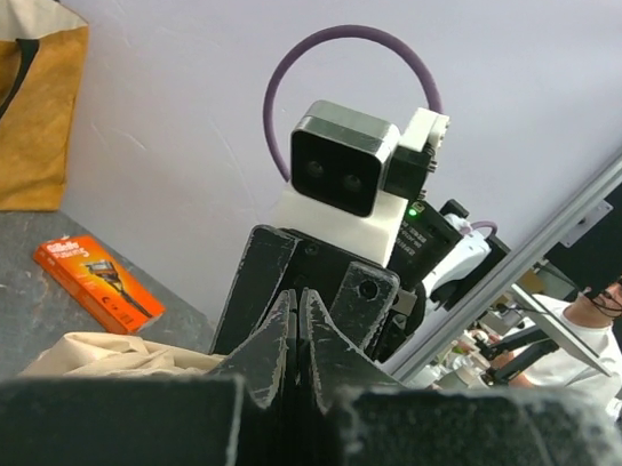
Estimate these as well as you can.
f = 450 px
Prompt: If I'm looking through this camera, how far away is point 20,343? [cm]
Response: 49.3 centimetres

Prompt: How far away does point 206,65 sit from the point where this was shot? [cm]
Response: 73.0 centimetres

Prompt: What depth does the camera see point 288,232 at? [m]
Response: 0.204 metres

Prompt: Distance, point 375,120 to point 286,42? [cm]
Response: 58.7 centimetres

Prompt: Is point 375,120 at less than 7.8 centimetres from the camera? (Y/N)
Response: N

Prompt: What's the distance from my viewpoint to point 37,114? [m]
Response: 0.622 metres

